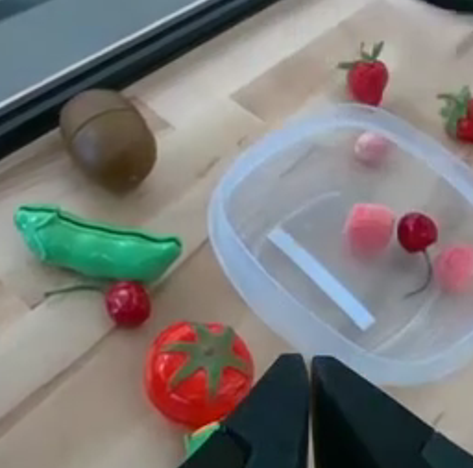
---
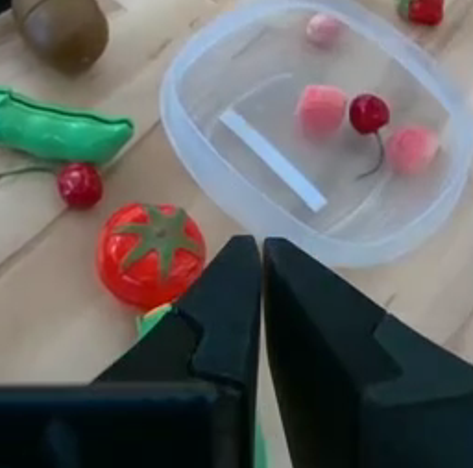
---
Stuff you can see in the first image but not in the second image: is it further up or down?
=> up
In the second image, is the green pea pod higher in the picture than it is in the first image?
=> yes
